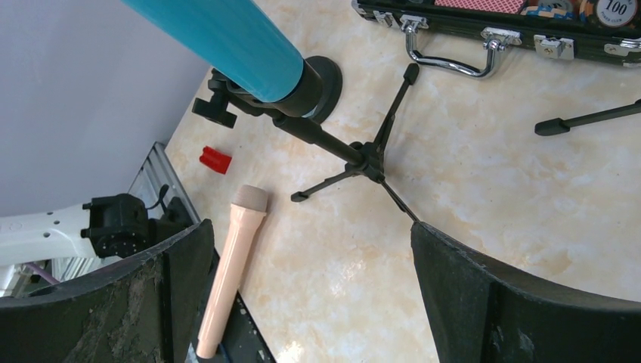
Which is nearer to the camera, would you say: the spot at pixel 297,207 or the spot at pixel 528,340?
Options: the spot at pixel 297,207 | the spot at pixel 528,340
the spot at pixel 528,340
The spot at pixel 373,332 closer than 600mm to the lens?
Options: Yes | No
Yes
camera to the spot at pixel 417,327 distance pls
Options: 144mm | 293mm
293mm
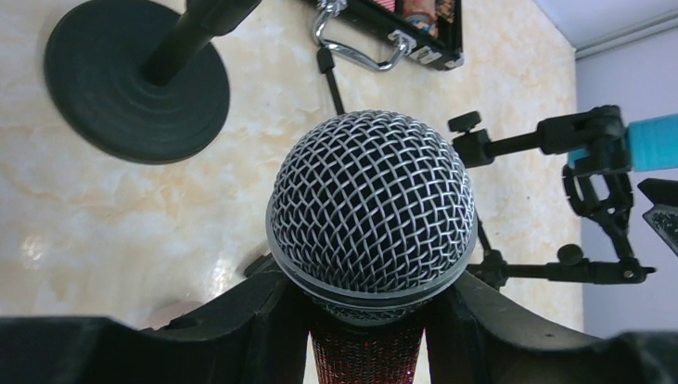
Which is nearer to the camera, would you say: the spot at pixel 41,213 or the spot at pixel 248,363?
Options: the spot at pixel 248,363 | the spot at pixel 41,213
the spot at pixel 248,363
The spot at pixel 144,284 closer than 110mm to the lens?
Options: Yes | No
No
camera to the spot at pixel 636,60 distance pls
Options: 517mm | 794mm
794mm
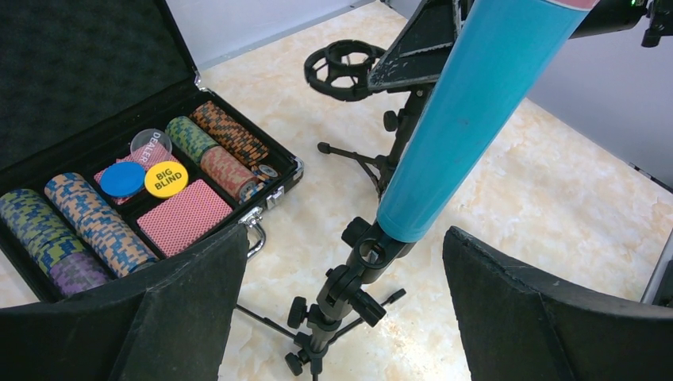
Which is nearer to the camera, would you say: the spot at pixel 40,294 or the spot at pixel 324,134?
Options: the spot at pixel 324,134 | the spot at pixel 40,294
the spot at pixel 40,294
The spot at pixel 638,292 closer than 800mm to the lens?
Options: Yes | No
Yes
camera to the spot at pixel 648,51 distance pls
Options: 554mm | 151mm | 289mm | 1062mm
554mm
